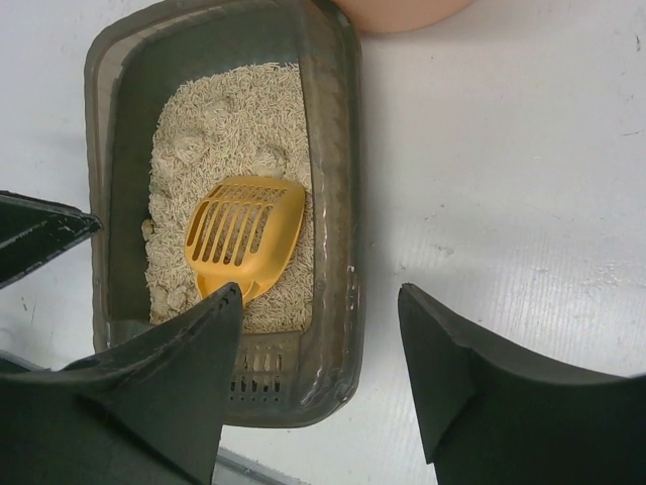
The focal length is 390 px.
Using depth, how far is the scoop at x=245, y=235 from the point at x=285, y=152?
Answer:
about 9.5cm
I need to know: is the point at x=440, y=234 over 10cm from the camera? Return a boolean.
Answer:
true
How far is the point at x=20, y=282 to the point at x=14, y=232?
Answer:
about 32.8cm
Distance of the scoop at x=245, y=235 from the lens?
Answer:
about 32.6cm
Tell me the distance between the camera and the point at x=20, y=282.
Answer:
about 51.8cm
Compute the depth of the point at x=14, y=232 in camera coordinates.
Answer:
about 26.2cm
